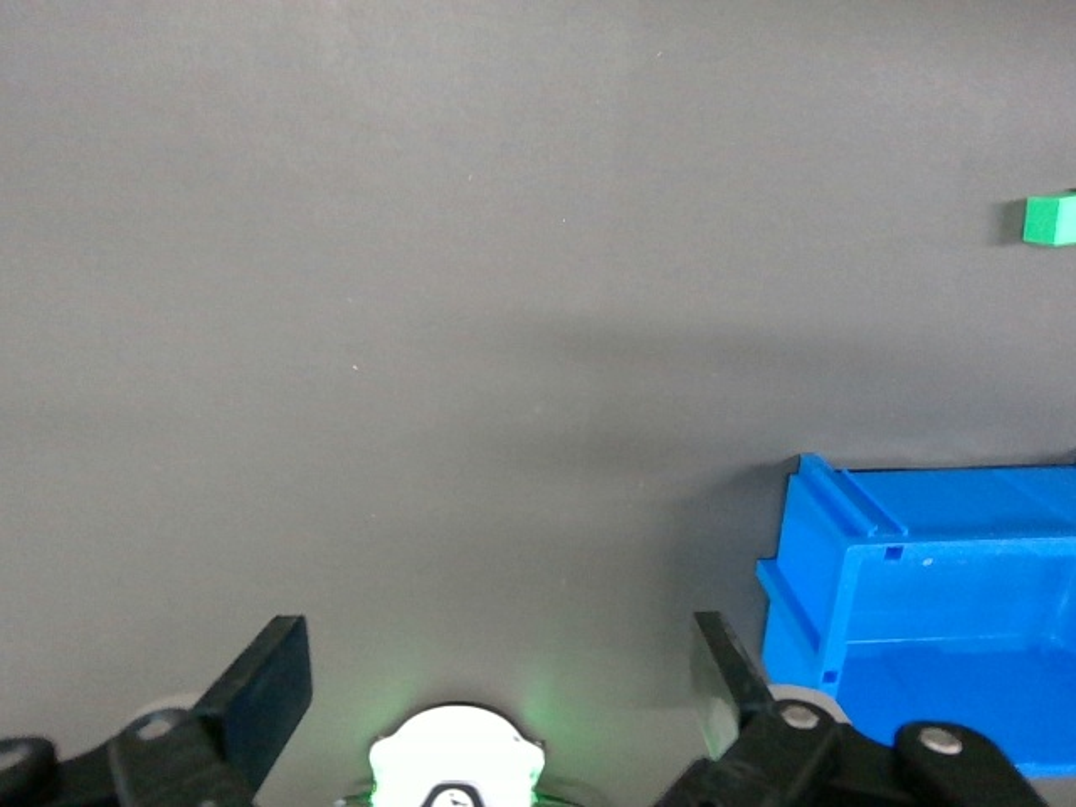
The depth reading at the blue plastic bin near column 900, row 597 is 65 centimetres.
